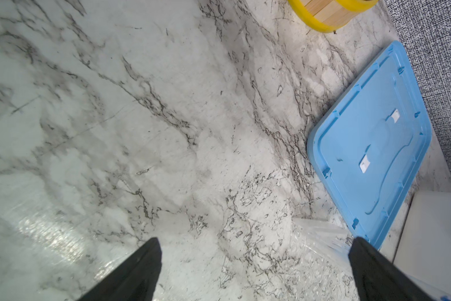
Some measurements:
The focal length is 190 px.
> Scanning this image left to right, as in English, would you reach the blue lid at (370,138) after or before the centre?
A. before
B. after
B.
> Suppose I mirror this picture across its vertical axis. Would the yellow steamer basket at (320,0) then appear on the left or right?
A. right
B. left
B.
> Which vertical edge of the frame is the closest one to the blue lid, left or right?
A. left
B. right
B.
